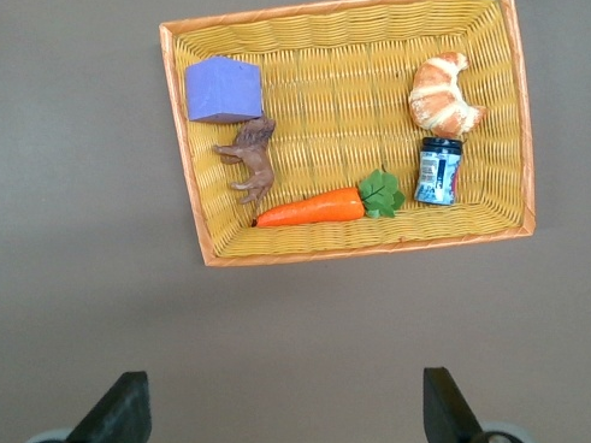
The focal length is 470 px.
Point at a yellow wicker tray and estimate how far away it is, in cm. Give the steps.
Position in the image: (338, 60)
Edge pixels: (180, 148), (527, 106)
Apparent span = sqrt((527 - 180)^2 + (148 - 106)^2) = 350 px
Actual span ≈ 39.7 cm
Distance = focal length * actual span / apparent span = 470 * 39.7 / 350 = 53.3 cm
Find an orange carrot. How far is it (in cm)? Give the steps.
Position in the image: (342, 204)
Edge pixels: (264, 212), (362, 202)
Apparent span = sqrt((362 - 264)^2 + (212 - 202)^2) = 99 px
Actual span ≈ 12.4 cm
Distance = focal length * actual span / apparent span = 470 * 12.4 / 99 = 58.9 cm
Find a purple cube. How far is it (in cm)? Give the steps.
Position in the image: (222, 84)
Edge pixels: (185, 89), (260, 89)
Apparent span = 260 - 185 = 75 px
Actual span ≈ 8.4 cm
Distance = focal length * actual span / apparent span = 470 * 8.4 / 75 = 52.6 cm
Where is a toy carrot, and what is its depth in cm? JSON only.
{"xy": [379, 198], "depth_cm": 56.3}
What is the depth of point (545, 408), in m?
0.618
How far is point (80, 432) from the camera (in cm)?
11.4
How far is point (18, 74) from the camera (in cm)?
58.7
